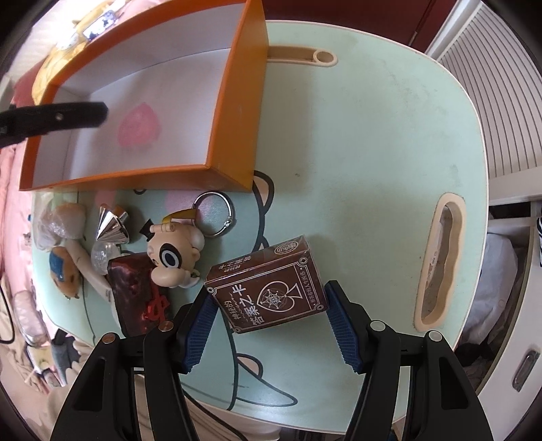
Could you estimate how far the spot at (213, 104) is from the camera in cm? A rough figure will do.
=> Measured from the camera, the spot at (213, 104) is 12 cm away.
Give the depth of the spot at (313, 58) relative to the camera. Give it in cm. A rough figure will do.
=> The photo places the spot at (313, 58) at a depth of 12 cm.
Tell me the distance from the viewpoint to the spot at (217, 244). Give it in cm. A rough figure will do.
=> The spot at (217, 244) has a depth from the camera of 13 cm.
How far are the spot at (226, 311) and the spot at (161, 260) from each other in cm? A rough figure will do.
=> The estimated distance from the spot at (161, 260) to the spot at (226, 311) is 5 cm.
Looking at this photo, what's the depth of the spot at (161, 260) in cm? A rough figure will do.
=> The distance from the camera to the spot at (161, 260) comes out to 11 cm.
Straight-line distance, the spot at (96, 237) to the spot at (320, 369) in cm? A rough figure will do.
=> The distance separating the spot at (96, 237) and the spot at (320, 369) is roughly 20 cm.
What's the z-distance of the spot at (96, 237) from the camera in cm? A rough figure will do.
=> From the lens, the spot at (96, 237) is about 13 cm away.
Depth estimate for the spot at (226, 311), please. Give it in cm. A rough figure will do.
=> The spot at (226, 311) is at a depth of 11 cm.
